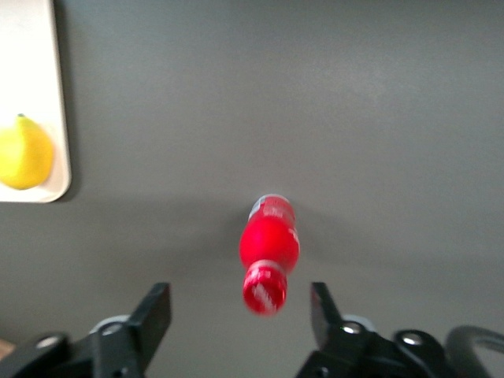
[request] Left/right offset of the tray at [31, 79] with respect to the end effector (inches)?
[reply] left by 9.9
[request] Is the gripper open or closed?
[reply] It is open.
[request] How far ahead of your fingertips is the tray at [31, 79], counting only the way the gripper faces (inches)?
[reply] 8.5
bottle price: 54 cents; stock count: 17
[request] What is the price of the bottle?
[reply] The bottle's price is 54 cents.
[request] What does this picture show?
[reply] A red bottle on a grey surface in front of black gripper fingers, with a yellow fruit on a pale tray at the upper left.
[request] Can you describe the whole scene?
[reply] A plain grey surface is seen from above, with a small red bottle near the middle. At the left edge, a yellow fruit sits on a pale tray with rounded corners. Two black gripper fingers reach in from the bottom.
